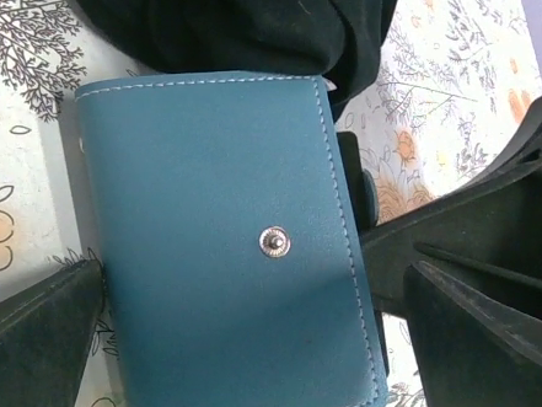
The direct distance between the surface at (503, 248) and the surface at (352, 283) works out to 6 cm.
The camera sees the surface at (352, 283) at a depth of 15 cm.
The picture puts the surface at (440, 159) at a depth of 34 cm.
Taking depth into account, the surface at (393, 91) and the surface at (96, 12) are 20 cm apart.
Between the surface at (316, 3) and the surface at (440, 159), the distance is 21 cm.
